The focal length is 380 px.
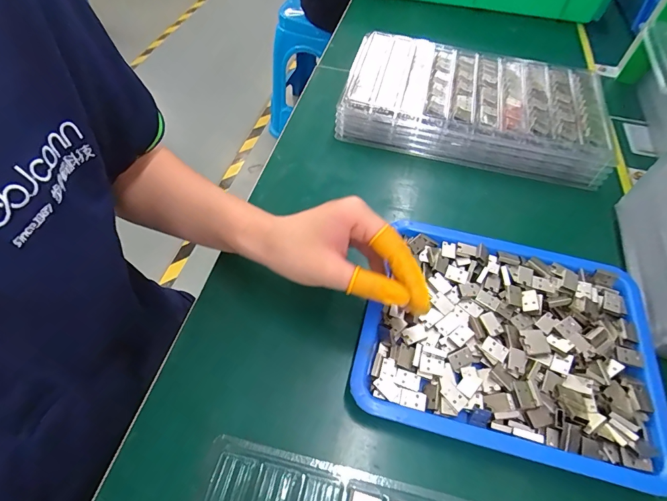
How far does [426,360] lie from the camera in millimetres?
286

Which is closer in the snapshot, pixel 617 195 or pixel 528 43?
pixel 617 195

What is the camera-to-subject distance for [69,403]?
0.713 ft

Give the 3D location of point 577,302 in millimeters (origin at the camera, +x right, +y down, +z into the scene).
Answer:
(195, 42, 304)

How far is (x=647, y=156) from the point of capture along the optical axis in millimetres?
452

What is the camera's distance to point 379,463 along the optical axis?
0.859ft

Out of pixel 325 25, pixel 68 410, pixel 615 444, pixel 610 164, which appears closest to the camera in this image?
pixel 68 410

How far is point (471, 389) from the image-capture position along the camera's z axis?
0.906 ft

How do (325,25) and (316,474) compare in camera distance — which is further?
(325,25)

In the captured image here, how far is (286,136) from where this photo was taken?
0.449m

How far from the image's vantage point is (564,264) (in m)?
0.330

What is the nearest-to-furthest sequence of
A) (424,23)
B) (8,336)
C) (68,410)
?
(8,336)
(68,410)
(424,23)

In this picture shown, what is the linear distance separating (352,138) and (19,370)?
1.221 ft

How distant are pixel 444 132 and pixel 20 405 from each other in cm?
41.5

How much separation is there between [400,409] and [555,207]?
0.314 metres

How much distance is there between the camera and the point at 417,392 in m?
0.277

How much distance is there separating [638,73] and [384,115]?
37.2cm

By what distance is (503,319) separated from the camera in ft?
0.996

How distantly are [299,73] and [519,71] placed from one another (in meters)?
1.347

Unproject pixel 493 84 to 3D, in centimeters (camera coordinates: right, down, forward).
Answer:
(19.0, -19.6, 45.2)

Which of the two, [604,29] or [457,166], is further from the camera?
[604,29]

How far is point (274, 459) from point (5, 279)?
0.188m

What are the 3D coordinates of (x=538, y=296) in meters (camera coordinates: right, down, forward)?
(0.168, 0.038, 0.311)
